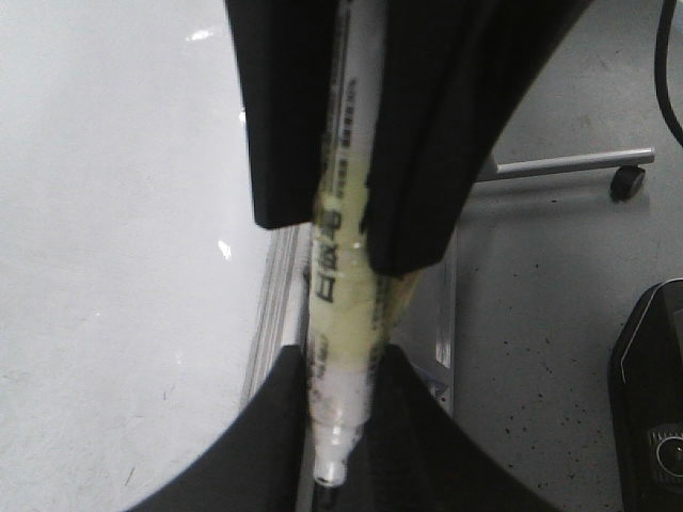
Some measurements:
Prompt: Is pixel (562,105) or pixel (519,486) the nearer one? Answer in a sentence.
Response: Pixel (519,486) is nearer.

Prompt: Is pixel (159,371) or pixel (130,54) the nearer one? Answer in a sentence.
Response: Pixel (159,371) is nearer.

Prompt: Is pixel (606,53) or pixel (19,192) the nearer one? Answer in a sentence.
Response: Pixel (19,192) is nearer.

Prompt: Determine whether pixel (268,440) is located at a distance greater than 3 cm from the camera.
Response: yes

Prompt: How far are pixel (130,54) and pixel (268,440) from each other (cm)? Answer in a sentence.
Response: I get 21.6 cm.

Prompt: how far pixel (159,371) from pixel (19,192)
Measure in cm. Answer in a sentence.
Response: I'd say 8.7 cm.

